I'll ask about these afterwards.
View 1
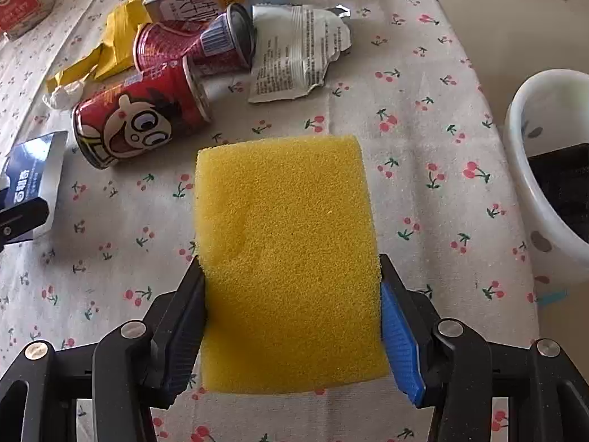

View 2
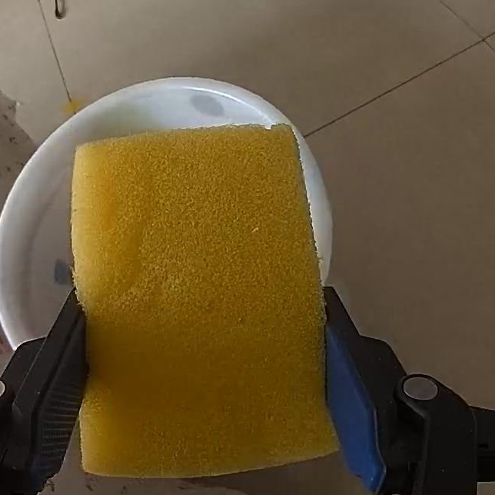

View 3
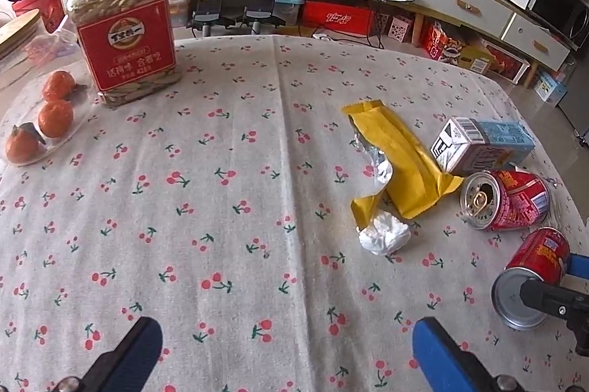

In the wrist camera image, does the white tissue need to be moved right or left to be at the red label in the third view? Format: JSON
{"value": "left"}
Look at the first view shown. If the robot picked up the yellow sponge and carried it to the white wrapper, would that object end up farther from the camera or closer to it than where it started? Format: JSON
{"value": "farther"}
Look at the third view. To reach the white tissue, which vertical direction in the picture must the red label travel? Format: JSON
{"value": "down"}
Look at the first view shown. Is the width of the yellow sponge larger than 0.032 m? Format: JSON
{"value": true}
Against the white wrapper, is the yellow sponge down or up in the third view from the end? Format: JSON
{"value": "down"}
